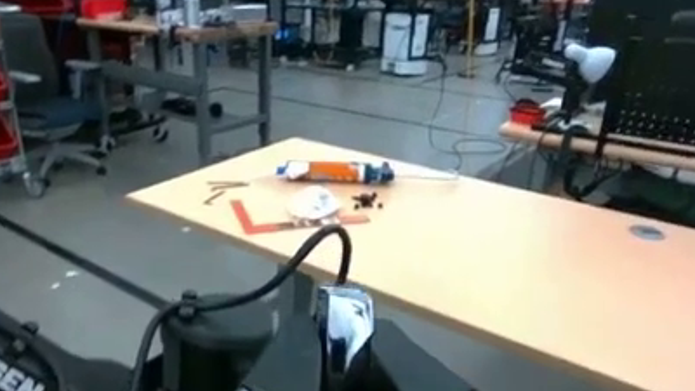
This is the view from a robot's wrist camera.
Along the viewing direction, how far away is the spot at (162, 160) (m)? 3.79 m
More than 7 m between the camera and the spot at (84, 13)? No
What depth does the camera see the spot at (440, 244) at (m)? 1.23 m
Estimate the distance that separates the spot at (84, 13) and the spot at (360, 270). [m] 3.26 m
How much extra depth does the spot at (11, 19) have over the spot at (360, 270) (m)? 2.01 m
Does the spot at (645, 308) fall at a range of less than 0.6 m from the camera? No
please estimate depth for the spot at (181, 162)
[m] 3.77 m
